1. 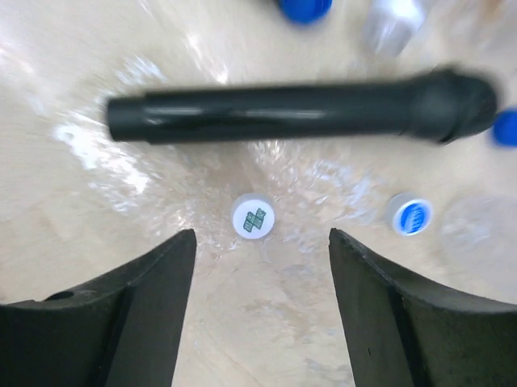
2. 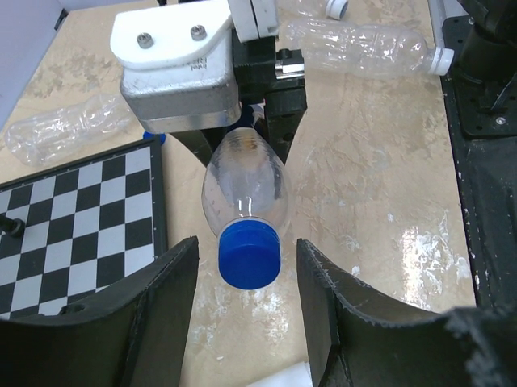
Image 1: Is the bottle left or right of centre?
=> Right
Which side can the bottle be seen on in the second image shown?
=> Right
